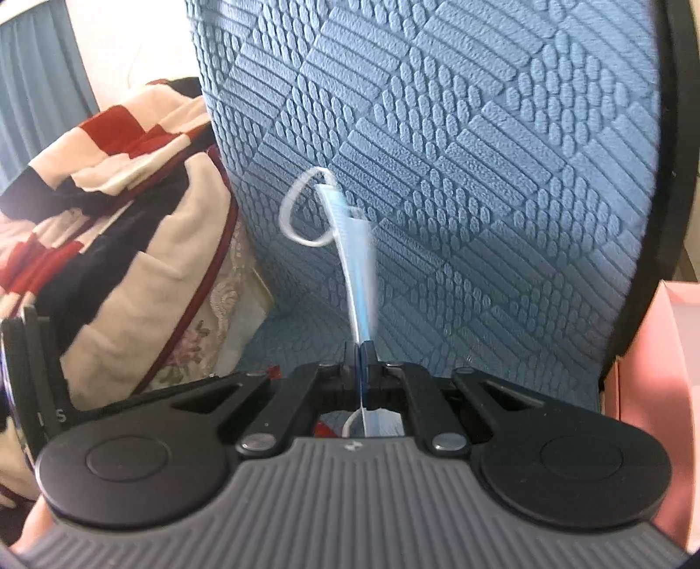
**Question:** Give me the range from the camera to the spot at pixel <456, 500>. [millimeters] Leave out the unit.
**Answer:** 41

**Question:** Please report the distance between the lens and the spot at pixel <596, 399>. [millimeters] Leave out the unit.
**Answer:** 202

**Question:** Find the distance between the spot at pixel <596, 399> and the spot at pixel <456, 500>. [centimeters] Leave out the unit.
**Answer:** 25.6

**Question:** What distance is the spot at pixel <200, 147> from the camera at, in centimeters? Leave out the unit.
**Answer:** 34.5

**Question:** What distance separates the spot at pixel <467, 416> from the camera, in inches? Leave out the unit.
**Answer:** 2.9

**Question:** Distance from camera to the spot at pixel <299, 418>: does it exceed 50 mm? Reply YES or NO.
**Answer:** YES

